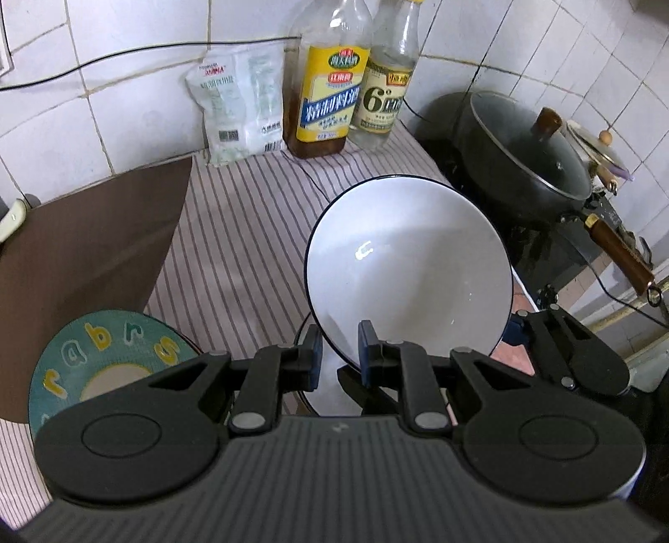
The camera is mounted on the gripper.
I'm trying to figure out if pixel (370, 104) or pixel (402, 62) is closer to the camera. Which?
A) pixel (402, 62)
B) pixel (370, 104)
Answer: A
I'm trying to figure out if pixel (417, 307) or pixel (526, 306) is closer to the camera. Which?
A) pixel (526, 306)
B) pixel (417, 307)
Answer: B
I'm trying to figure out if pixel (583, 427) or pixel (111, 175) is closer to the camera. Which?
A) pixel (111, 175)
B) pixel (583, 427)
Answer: B
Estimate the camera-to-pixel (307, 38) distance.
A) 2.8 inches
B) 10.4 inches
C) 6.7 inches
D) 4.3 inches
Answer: B
